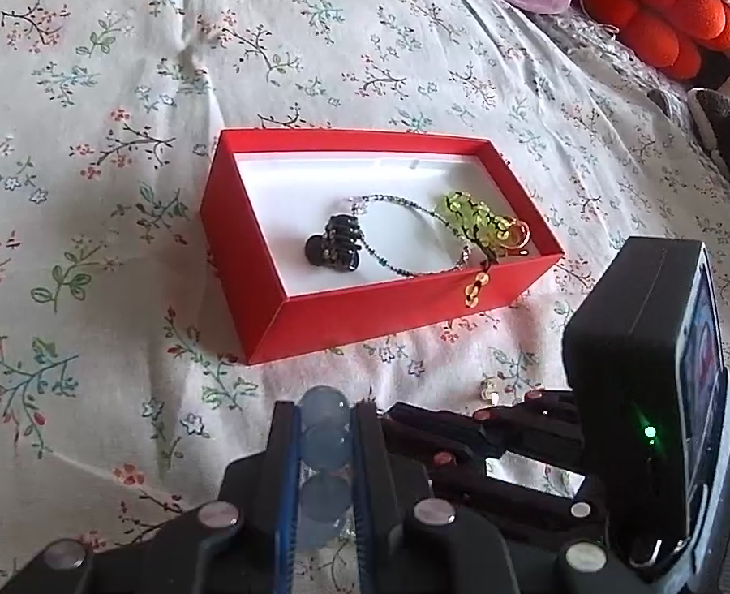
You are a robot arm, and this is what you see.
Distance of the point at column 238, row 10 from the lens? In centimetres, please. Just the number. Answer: 32.3
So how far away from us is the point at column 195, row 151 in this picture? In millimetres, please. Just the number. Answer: 261
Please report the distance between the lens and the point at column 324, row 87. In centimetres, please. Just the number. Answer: 34.1
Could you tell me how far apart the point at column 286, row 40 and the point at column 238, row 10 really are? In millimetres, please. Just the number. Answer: 44
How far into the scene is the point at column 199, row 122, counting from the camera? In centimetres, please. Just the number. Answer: 27.1
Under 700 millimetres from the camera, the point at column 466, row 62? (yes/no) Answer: yes
